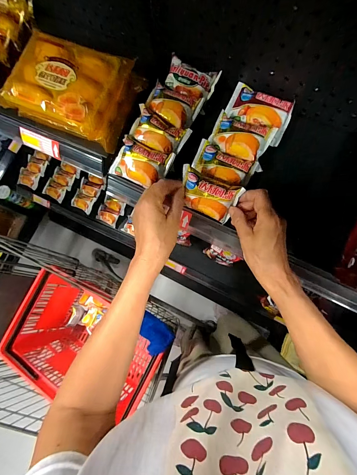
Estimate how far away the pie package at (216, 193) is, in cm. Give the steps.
Endpoints: (183, 165), (244, 191)
Physical span: about 10.8 cm
Span in the image = sqrt((244 - 183)^2 + (191 - 165)^2) = 66 px
Focal length: about 240 px
Depth = focal length * physical span / span in the image = 240 * 10.8 / 66 = 39.3 cm
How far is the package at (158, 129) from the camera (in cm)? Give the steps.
Endpoints: (135, 120), (183, 146)
Physical span: about 9.5 cm
Span in the image = sqrt((183 - 135)^2 + (146 - 120)^2) = 55 px
Depth = focal length * physical span / span in the image = 240 * 9.5 / 55 = 41.5 cm
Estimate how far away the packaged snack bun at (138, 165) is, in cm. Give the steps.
Endpoints: (118, 153), (167, 173)
Physical span: about 9.4 cm
Span in the image = sqrt((167 - 118)^2 + (173 - 153)^2) = 53 px
Depth = focal length * physical span / span in the image = 240 * 9.4 / 53 = 42.6 cm
